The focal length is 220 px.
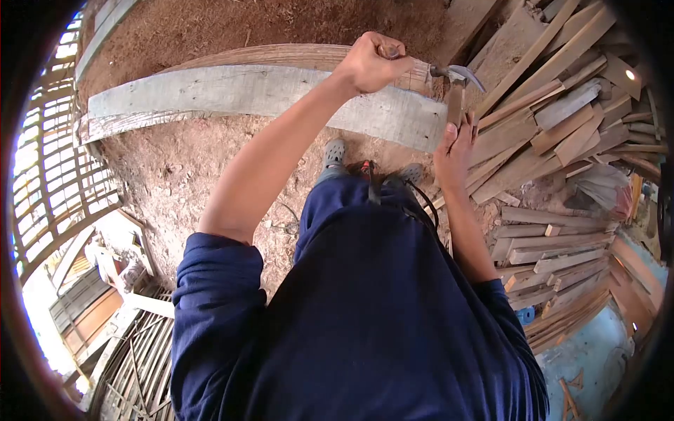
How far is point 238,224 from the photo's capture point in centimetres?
24.3

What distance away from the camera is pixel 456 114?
0.316 m

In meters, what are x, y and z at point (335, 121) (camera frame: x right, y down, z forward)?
(-0.019, -0.177, 0.402)

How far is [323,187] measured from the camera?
51.5 cm

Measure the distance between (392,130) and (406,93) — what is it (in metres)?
0.080

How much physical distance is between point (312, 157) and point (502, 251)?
5.645ft

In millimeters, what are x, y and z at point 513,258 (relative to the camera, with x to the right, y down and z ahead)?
(1424, 406, 1389)

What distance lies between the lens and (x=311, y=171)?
1.359 meters

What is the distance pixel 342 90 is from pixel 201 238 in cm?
24.3

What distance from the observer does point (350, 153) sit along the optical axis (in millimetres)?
1301

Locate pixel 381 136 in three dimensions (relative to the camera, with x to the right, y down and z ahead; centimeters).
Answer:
(7.2, -14.7, 40.8)

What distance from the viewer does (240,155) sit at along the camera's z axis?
0.775 ft

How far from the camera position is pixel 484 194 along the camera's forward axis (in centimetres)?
135.2

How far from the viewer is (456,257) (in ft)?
1.240

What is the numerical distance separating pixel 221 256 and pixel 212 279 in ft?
0.084

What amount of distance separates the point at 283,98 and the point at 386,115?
0.211 m

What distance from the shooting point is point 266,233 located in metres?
1.546

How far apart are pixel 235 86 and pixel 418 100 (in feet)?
1.260
